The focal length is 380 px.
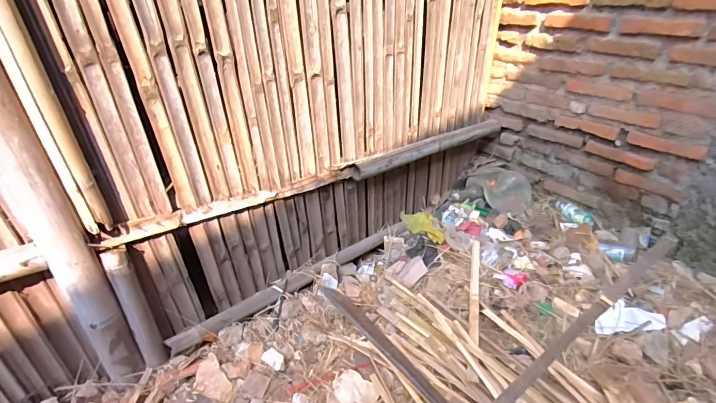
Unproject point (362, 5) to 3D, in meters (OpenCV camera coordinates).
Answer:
(0.011, -0.520, 1.008)

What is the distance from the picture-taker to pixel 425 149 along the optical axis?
4.258 ft

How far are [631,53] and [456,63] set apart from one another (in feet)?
1.727

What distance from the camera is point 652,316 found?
1019mm

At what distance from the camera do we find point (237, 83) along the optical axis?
87.7 cm

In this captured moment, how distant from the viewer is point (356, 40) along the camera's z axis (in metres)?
1.034

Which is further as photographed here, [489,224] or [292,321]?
[489,224]

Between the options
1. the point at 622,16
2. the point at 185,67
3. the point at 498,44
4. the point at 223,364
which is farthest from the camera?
the point at 498,44

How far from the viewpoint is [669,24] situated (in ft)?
3.561

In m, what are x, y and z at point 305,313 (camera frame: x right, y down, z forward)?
(-0.144, 0.309, 1.047)

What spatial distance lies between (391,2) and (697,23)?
83.9 centimetres

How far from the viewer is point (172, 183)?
852 millimetres

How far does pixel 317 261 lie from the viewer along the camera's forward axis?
1.168m

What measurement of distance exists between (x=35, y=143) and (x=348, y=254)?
2.744 feet

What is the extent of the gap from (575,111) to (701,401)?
2.999 feet

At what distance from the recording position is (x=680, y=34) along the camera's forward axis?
107.3cm

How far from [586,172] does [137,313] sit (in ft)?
4.834

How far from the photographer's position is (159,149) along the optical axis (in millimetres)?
815

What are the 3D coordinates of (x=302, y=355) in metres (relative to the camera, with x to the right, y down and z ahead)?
(-0.138, 0.384, 0.945)

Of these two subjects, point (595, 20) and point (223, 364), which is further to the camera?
point (595, 20)

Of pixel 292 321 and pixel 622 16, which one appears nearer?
pixel 292 321

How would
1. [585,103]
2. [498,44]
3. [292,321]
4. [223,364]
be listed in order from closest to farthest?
[223,364]
[292,321]
[585,103]
[498,44]

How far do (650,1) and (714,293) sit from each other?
859 millimetres
